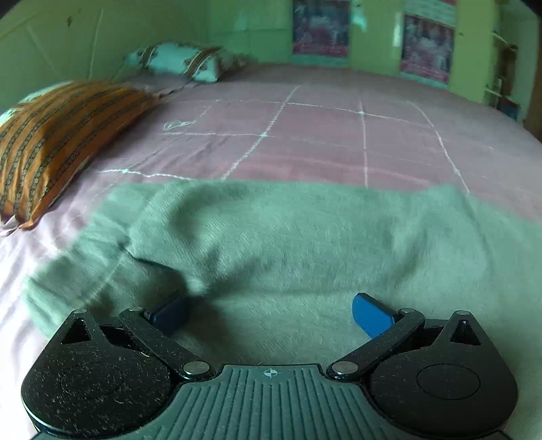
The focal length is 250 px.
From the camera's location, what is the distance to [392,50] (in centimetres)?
120.6

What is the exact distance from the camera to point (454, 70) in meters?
1.13

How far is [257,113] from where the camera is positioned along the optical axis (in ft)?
1.39

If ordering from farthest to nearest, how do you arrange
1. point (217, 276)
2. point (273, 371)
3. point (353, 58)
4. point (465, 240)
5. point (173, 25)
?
1. point (353, 58)
2. point (173, 25)
3. point (465, 240)
4. point (217, 276)
5. point (273, 371)

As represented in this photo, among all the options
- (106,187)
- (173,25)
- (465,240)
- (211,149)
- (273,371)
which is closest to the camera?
(273,371)

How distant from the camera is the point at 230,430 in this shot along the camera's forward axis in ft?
0.14

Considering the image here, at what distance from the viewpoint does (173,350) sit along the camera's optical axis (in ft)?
0.23

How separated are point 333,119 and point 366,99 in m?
0.21

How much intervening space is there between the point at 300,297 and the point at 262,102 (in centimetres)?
45.0

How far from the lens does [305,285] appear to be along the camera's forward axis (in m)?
0.15

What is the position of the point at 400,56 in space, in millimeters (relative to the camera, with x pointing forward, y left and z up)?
(1216, -891, 1193)

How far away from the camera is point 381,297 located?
14.8 cm

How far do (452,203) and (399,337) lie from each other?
20.4cm

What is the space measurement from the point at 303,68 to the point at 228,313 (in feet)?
3.37

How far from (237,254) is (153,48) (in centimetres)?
85.8

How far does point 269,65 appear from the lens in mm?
926

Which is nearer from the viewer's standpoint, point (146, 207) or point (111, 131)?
point (146, 207)

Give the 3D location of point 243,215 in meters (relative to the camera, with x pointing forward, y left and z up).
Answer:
(0.178, 0.018, 0.013)

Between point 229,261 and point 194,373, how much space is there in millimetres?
86

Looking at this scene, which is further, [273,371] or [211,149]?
[211,149]

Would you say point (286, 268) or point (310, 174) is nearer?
point (286, 268)

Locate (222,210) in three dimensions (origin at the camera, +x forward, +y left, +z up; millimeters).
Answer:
(177, 33, 17)

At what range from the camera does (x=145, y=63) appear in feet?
2.04
